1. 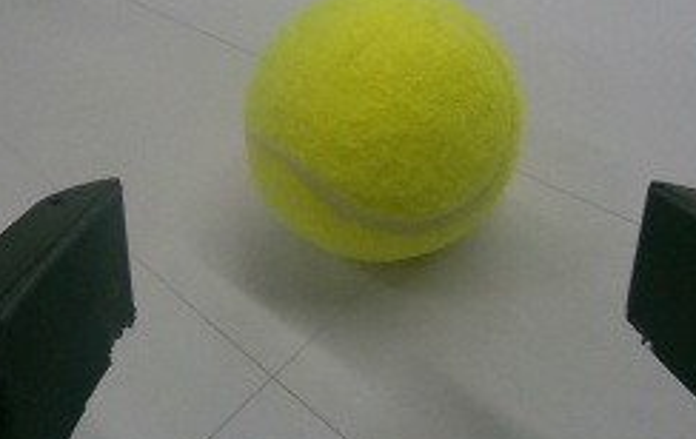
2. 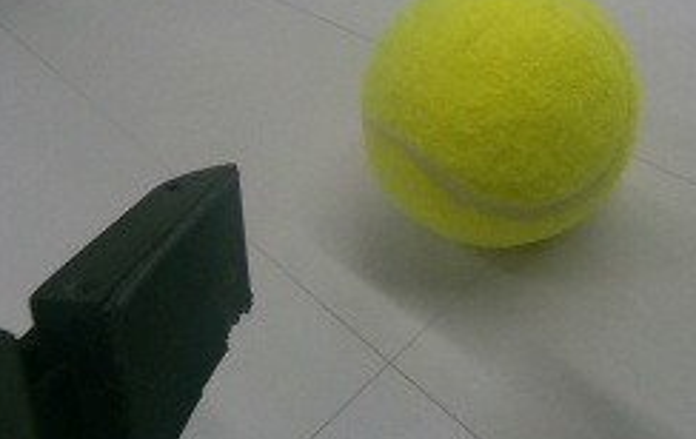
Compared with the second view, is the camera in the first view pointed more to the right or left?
right
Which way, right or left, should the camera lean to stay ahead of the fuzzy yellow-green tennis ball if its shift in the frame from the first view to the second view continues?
right
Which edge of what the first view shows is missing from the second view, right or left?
right
